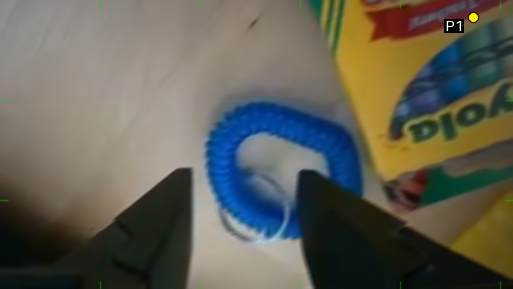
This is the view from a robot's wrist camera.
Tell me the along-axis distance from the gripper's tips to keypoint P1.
0.8 centimetres

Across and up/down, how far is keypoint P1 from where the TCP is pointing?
right 5.6 centimetres and up 4.2 centimetres

